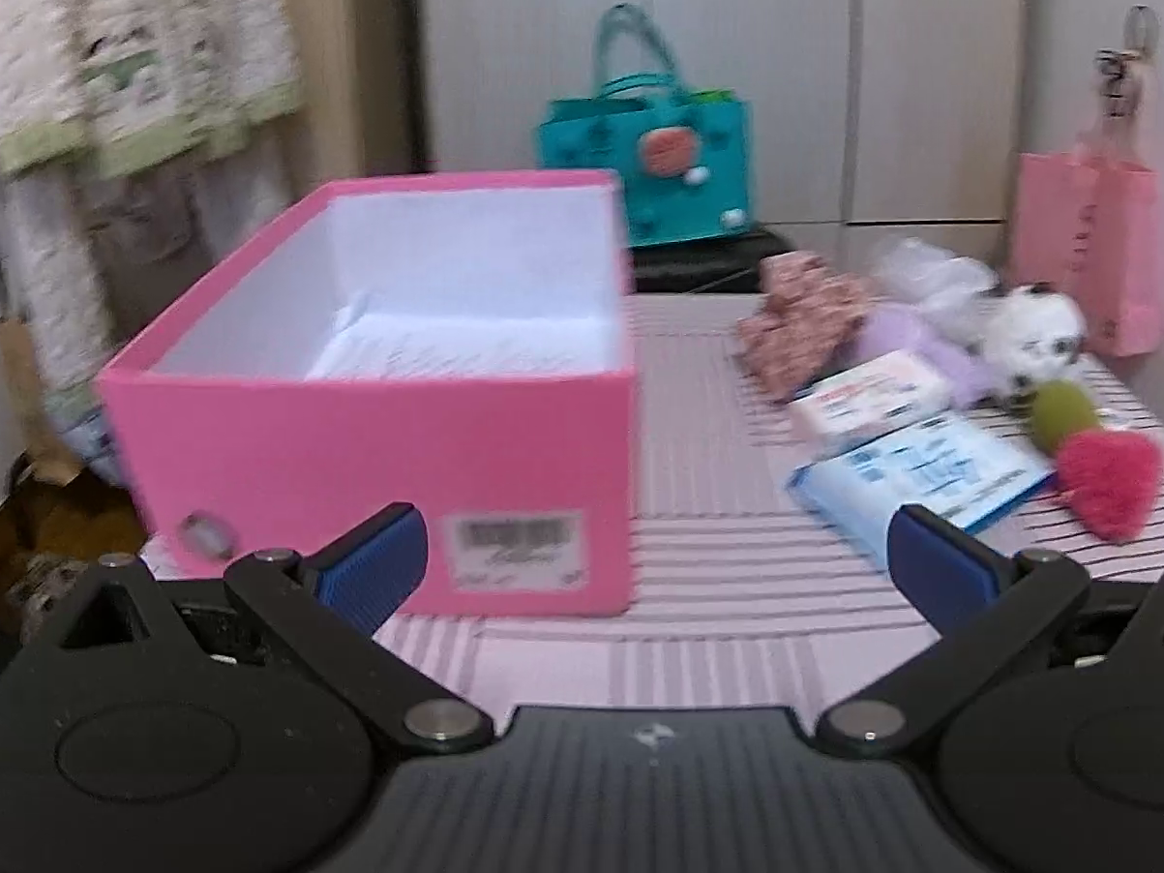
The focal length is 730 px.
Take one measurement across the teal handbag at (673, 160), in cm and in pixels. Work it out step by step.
True size ≈ 32.0 cm
Edges: (595, 90), (749, 228)
Apparent size = √((749 − 595)² + (228 − 90)²) = 207 px
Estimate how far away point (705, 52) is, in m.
1.105
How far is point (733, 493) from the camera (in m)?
0.348
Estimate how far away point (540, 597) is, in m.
0.266
